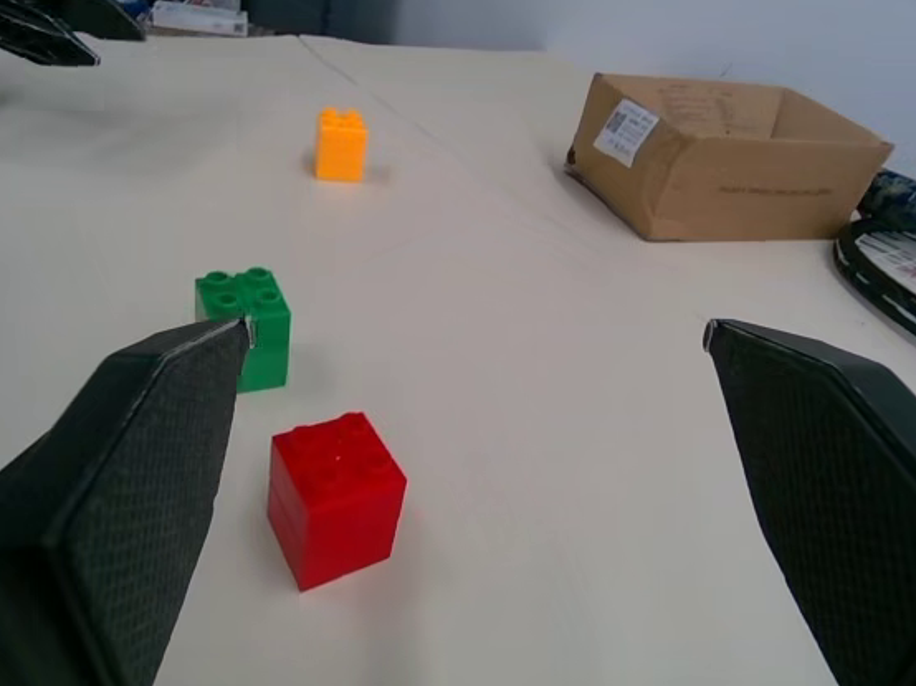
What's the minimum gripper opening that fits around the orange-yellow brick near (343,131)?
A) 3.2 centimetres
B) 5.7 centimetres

A)

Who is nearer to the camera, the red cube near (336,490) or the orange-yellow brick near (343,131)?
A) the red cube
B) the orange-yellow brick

A)

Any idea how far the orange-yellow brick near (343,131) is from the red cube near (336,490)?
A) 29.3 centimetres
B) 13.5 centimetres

A)

